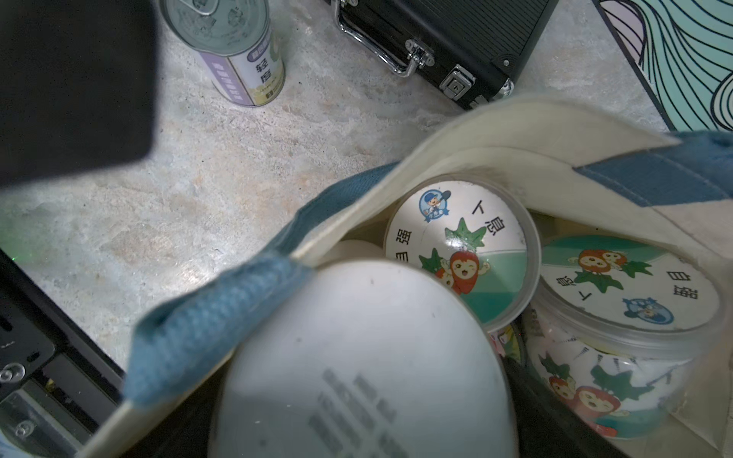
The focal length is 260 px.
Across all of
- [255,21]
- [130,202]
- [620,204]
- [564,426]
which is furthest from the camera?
[130,202]

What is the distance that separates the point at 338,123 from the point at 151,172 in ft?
0.627

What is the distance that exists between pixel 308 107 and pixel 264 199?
4.18 inches

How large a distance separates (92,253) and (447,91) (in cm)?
39.3

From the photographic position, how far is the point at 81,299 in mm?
238

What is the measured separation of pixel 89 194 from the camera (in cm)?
23.9

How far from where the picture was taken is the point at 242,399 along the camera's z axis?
0.063 metres

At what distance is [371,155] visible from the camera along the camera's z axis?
0.974 feet

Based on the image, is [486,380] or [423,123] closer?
[486,380]

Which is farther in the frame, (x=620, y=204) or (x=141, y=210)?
(x=141, y=210)

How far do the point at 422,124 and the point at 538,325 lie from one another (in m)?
0.235

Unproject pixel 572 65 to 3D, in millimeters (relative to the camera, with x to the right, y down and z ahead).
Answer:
(283, -215, 365)

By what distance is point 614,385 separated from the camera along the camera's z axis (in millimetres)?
135

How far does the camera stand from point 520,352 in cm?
17.3

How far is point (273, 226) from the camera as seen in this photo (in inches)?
10.76

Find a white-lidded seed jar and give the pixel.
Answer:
(357, 348)

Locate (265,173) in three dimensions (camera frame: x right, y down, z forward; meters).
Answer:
(-0.115, -0.053, 0.272)

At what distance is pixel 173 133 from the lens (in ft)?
0.836
